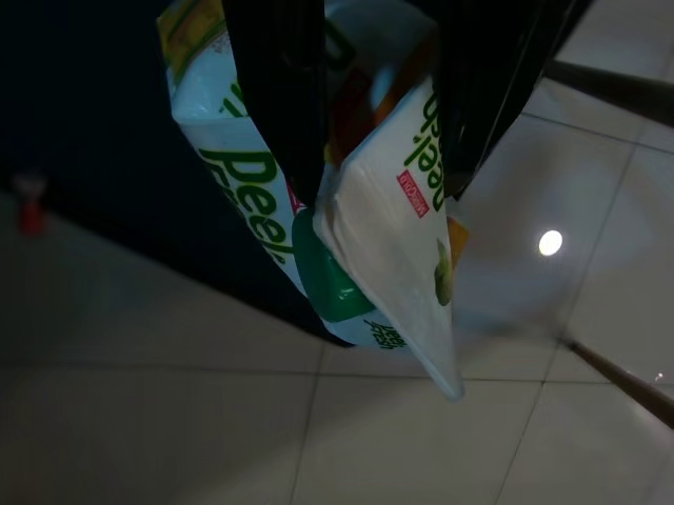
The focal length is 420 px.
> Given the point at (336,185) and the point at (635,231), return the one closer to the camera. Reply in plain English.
The point at (336,185) is closer to the camera.
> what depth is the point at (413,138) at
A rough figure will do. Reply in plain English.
83 mm or so.
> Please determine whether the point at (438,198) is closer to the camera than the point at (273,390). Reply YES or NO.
YES
